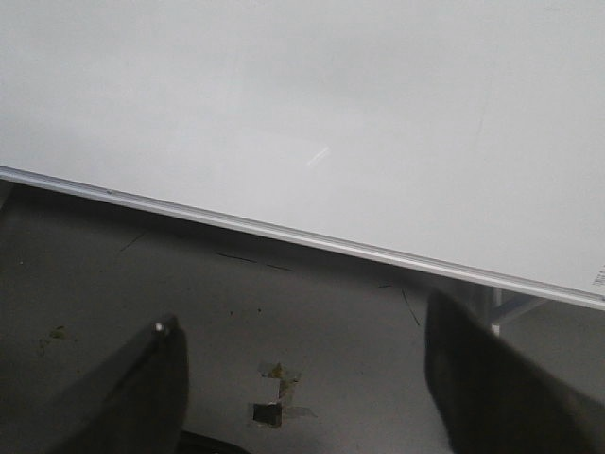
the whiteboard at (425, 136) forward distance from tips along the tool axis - 30.4 cm
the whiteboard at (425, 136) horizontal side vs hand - right
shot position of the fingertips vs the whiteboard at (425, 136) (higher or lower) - lower
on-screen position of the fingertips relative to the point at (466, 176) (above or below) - below
